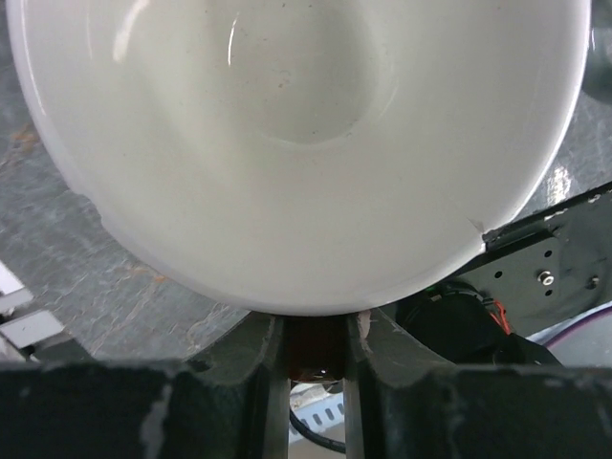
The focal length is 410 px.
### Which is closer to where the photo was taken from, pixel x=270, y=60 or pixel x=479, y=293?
pixel x=270, y=60

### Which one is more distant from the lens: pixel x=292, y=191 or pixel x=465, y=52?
pixel x=292, y=191

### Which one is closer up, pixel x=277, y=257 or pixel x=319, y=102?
pixel x=277, y=257

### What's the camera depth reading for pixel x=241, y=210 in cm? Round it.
12

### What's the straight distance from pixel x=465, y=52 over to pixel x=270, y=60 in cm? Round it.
7

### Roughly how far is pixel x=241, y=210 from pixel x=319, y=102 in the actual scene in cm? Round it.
6

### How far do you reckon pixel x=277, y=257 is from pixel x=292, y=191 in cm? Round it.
3

